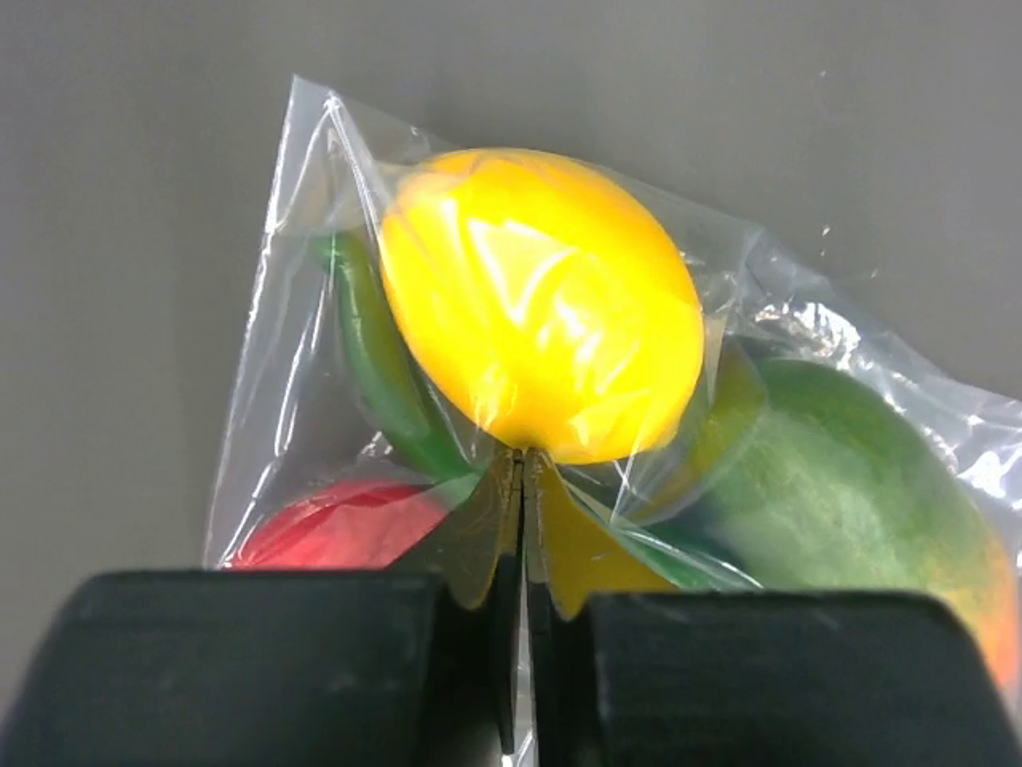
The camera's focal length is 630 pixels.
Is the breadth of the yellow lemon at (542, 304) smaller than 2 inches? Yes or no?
No
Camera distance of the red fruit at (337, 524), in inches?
The red fruit at (337, 524) sits 5.8 inches from the camera.
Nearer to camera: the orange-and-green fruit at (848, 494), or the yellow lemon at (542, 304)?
When the orange-and-green fruit at (848, 494) and the yellow lemon at (542, 304) are compared by distance to the camera, the closer is the yellow lemon.
